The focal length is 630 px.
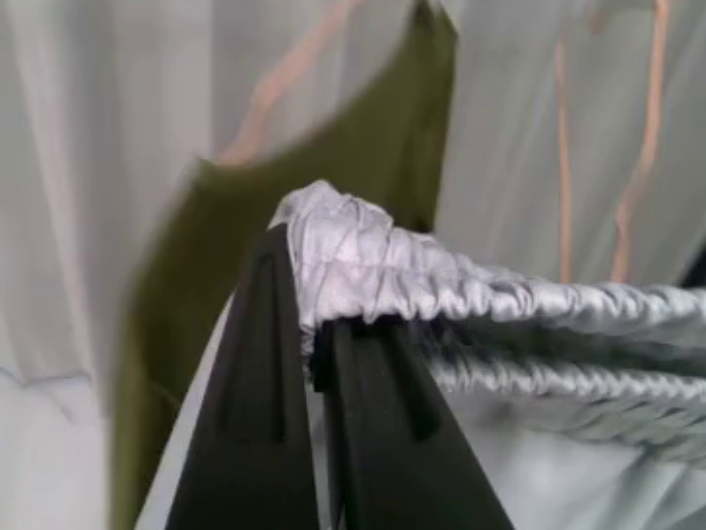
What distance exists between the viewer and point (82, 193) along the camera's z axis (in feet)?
3.309

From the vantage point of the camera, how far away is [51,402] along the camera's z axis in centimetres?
125.3

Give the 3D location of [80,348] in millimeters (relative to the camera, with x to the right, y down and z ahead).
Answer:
(-586, 182, 1279)

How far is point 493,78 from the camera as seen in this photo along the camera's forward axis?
1.131 meters

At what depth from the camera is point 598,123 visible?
1.253 meters

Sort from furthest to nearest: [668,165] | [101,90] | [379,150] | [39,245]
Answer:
[668,165], [39,245], [101,90], [379,150]

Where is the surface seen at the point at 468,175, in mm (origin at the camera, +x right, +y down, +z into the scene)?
(214, -170, 1248)

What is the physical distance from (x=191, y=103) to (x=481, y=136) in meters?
0.538

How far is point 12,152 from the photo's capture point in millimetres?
969

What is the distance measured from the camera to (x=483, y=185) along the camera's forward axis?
1268 millimetres

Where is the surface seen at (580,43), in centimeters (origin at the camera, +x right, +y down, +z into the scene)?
(37.9, -37.5, 113.1)

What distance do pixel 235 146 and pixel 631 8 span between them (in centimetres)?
69.4

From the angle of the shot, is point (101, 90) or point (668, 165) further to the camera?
point (668, 165)

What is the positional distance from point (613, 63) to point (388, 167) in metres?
0.884

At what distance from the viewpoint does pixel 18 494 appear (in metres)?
1.084

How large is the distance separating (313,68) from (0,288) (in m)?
0.715

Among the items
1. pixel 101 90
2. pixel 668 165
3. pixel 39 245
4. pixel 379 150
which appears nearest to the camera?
pixel 379 150

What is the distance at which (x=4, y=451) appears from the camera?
114.4 cm

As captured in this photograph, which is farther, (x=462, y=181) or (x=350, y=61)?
(x=462, y=181)

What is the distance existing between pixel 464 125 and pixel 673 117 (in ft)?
1.318

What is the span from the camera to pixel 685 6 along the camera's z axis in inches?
44.07

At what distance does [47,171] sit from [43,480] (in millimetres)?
590
